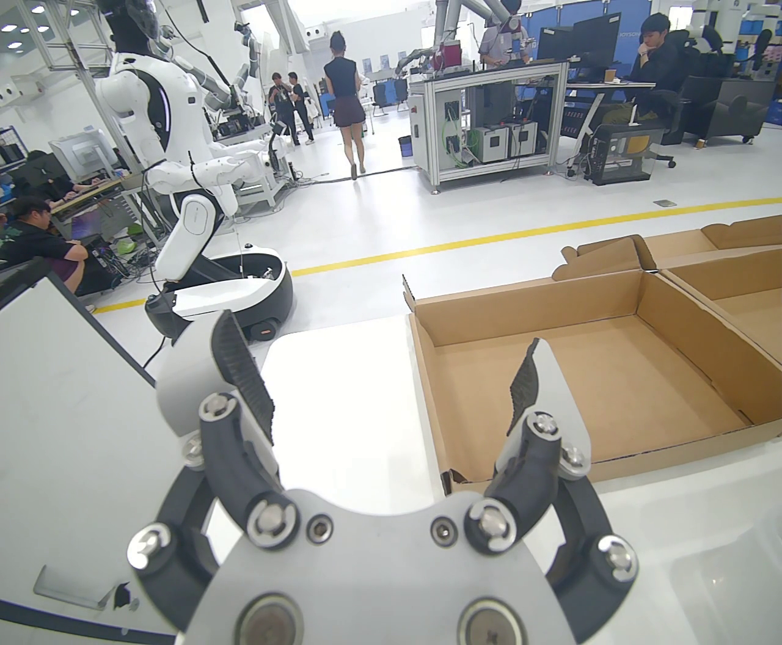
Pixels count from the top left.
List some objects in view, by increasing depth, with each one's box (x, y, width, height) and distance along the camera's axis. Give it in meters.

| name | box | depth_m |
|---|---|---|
| open cardboard box | [405, 269, 377, 224] | 0.312 |
| white desk | [262, 316, 520, 329] | 0.353 |
| white humanoid robot | [97, 0, 196, 340] | 0.991 |
| black computer monitor | [571, 13, 50, 55] | 2.031 |
| white desk | [566, 81, 89, 88] | 2.226 |
| black computer tower | [585, 121, 79, 65] | 2.335 |
| black computer monitor | [536, 26, 37, 34] | 2.414 |
| blue trash bin | [398, 136, 15, 22] | 4.100 |
| office chair | [394, 79, 15, 33] | 5.231 |
| office chair | [372, 83, 17, 33] | 5.355 |

